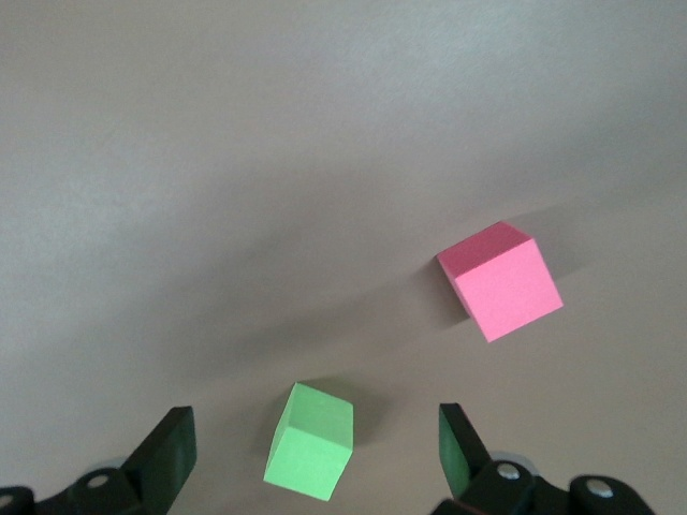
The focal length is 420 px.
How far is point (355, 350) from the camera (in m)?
0.374
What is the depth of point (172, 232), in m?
0.341
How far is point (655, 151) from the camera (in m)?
0.320
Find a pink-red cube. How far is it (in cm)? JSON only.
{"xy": [497, 273], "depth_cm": 28.9}
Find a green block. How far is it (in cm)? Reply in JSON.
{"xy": [311, 451], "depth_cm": 33.3}
